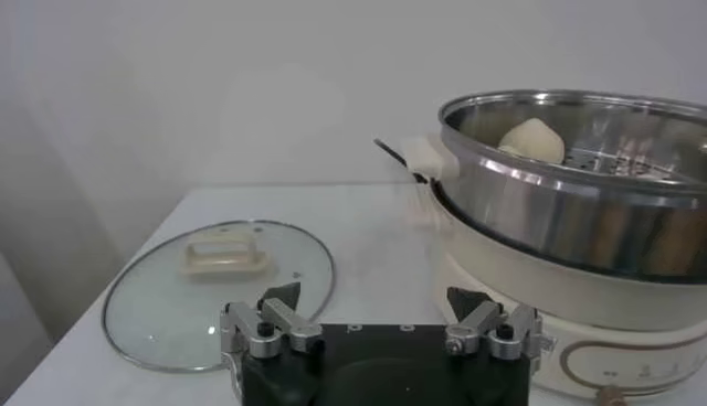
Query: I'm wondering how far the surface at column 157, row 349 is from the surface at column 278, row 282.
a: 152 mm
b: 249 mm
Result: a
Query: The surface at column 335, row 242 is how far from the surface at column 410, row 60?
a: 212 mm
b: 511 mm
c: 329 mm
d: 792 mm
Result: c
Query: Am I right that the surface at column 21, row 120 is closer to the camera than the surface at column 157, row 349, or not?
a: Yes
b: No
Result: b
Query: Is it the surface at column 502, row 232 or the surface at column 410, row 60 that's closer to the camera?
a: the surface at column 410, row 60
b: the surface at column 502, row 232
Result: b
